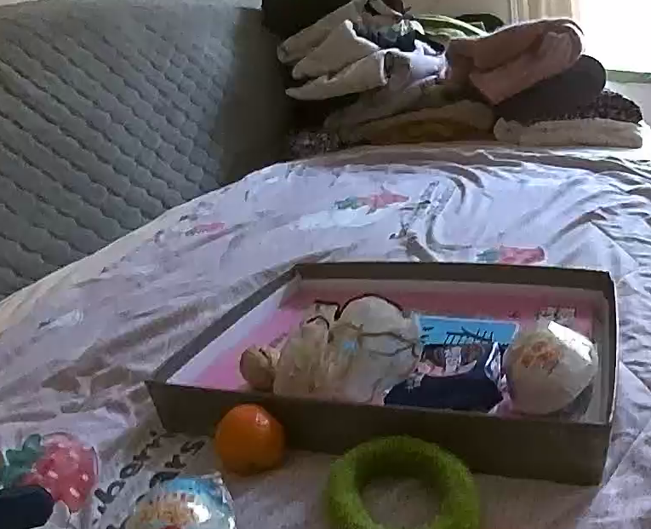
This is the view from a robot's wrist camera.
viewer distance to the spot at (170, 501) = 20.9 cm.
proximity winner the spot at (642, 399) vs the spot at (297, 97) = The spot at (642, 399).
viewer distance to the spot at (332, 330) = 32.2 cm.
the spot at (219, 269) depth = 64.5 cm.
the spot at (49, 523) distance from viewpoint = 26.9 cm.
camera range to the spot at (413, 29) = 161.3 cm.
distance between the spot at (413, 29) and the spot at (219, 269) = 130.9 cm.
